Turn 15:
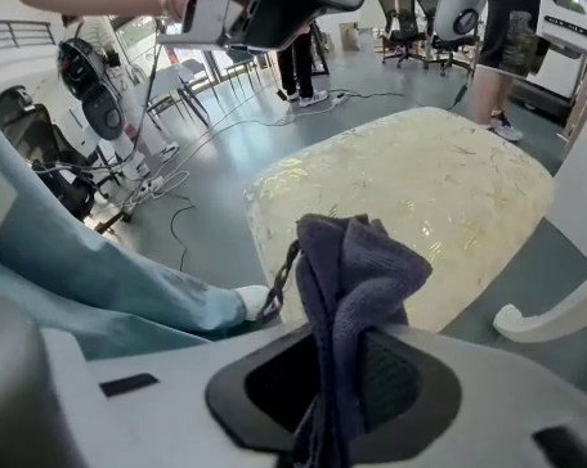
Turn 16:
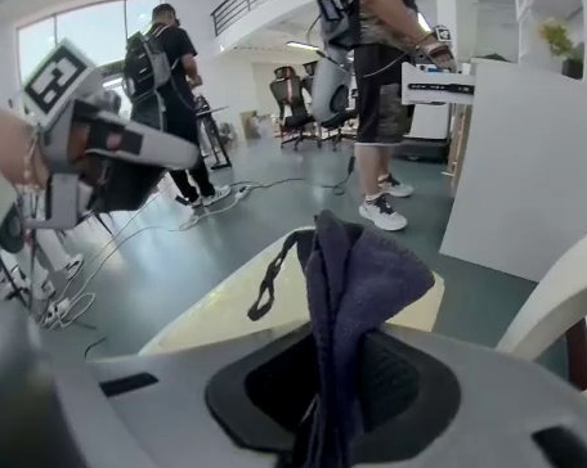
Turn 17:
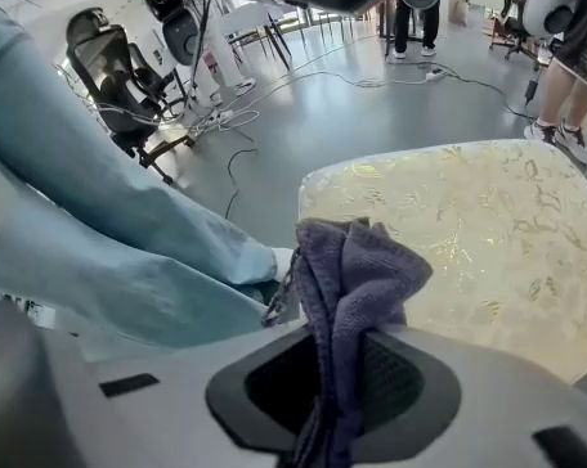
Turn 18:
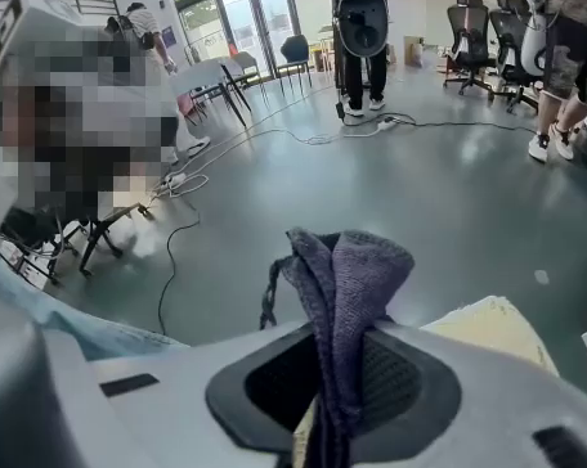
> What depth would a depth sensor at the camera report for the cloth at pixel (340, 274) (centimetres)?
9.5
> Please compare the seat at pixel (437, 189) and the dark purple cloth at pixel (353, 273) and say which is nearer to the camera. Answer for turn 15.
dark purple cloth
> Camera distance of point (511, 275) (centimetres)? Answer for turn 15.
35.2
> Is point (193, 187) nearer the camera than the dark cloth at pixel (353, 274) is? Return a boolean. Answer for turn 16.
false
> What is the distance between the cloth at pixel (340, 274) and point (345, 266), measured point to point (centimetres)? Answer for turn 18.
0.5
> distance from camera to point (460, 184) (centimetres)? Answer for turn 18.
64.3
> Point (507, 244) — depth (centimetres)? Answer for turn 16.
46.2
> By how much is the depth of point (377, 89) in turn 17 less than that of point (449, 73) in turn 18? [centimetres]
104.5
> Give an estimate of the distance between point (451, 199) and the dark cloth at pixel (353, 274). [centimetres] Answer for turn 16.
135.8
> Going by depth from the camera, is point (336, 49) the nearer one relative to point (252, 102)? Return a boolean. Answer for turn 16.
true
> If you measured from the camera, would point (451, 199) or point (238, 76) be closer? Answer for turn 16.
point (451, 199)
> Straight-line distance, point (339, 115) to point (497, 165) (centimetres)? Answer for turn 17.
102.4
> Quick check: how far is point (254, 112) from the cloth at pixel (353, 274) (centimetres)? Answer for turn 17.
153.5
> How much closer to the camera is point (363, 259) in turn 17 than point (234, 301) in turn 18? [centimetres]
56.2
